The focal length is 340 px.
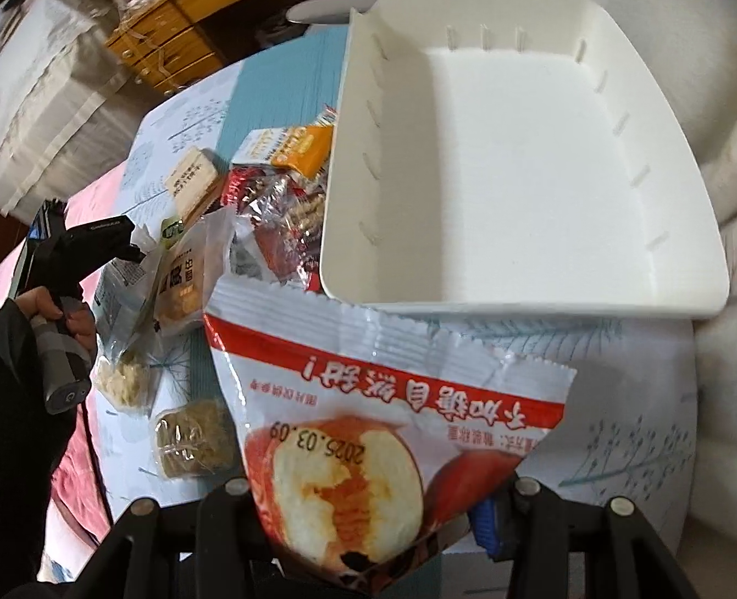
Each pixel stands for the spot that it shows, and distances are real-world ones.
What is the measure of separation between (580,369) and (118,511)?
21.70 inches

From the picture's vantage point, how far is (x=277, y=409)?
68 mm

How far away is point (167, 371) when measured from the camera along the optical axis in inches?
11.71

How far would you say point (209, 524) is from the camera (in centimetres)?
5.7

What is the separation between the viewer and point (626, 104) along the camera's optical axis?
19.8cm

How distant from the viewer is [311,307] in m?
0.07

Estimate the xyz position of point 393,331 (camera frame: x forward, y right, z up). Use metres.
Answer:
(0.074, 0.005, -0.007)

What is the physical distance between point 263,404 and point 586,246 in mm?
257

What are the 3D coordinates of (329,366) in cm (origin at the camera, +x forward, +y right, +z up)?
(7.1, -0.8, -1.4)

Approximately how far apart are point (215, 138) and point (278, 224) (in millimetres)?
206

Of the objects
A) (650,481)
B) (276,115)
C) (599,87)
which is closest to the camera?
(650,481)

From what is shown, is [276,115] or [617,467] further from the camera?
[276,115]

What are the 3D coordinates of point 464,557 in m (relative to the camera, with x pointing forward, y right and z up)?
(0.195, 0.074, -0.198)

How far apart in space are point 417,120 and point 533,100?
12.0 cm

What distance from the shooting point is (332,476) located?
6.3cm

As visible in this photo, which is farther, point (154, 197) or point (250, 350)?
point (154, 197)

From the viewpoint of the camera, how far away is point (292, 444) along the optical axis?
66 millimetres

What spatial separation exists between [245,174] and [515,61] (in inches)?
11.95

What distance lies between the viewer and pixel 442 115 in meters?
0.28

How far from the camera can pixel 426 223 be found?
0.26 metres

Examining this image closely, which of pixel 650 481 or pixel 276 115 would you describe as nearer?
pixel 650 481

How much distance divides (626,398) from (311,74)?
459mm

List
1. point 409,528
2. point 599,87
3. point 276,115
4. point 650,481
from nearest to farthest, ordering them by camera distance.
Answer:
point 409,528
point 650,481
point 599,87
point 276,115
